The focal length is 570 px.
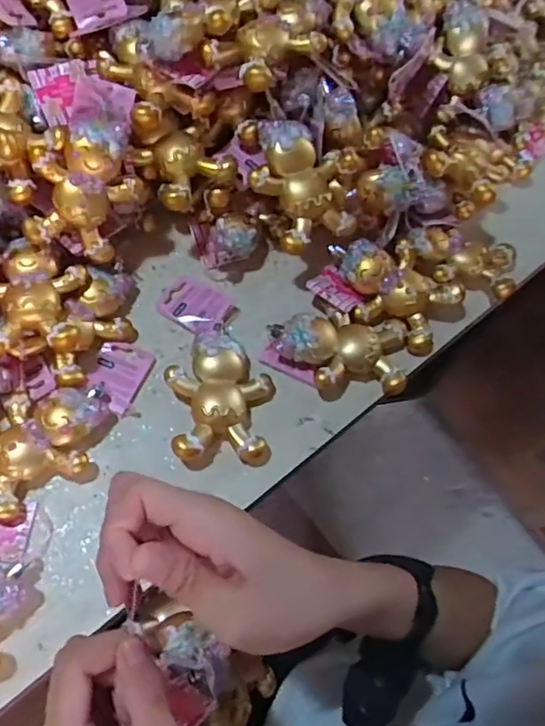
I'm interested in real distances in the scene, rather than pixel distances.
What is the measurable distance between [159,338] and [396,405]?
2.519 ft

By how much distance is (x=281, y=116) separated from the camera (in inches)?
19.18

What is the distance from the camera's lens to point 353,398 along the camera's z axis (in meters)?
0.50

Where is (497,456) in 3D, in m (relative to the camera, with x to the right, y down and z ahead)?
(0.411, 0.171, 1.049)

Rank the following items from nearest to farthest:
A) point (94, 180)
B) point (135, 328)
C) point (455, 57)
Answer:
point (94, 180) < point (135, 328) < point (455, 57)

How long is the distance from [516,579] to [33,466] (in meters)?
0.38

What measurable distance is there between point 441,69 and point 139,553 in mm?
548

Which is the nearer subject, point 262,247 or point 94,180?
point 94,180

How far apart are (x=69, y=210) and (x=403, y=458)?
91.6 centimetres

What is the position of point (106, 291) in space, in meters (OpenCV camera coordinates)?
(-0.143, -0.062, 0.494)

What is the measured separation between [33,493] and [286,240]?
0.949ft

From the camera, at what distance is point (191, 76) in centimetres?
46.6

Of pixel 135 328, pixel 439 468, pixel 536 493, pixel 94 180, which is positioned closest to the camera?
pixel 94 180

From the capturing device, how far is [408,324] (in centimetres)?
50.9

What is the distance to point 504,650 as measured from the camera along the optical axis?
14.71 inches

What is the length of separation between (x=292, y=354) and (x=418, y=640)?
0.23 meters

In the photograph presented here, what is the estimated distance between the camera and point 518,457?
38.54 inches

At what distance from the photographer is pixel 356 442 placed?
122.0 cm

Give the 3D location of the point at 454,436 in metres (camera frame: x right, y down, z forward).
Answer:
(0.373, 0.150, 1.174)

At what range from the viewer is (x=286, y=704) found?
489mm

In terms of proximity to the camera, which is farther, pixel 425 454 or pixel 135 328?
pixel 425 454

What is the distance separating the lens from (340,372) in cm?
47.6

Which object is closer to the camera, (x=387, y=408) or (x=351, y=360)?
(x=351, y=360)
